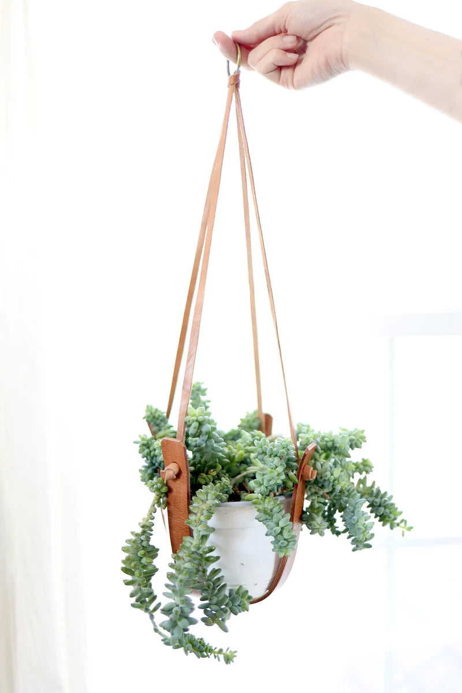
Which one is less deep in the scene, the spot at (55, 463) or the white ceramic pot? white ceramic pot
If you measured straight from the white ceramic pot at (243, 546) to the hanging plant at (244, 482) with a ruler, what would you get? Give it in centimetres. Just the number. 6.7
How far from the camera would you say the leather strap at (294, 519) is? Give it in centimetres. Just the number. 74.0
In this picture, how far from the camera is the hanging plant at (244, 482)? Give it in centimetres. Just the number. 78.5
If I'm looking through this camera, how far away is the spot at (299, 152)? Give it in centimetres. Just the number. 95.5
How much distance lies between the spot at (411, 450) and the leather strap at (294, 519), point to point? Give it in centimetres. Just the number. 35.4
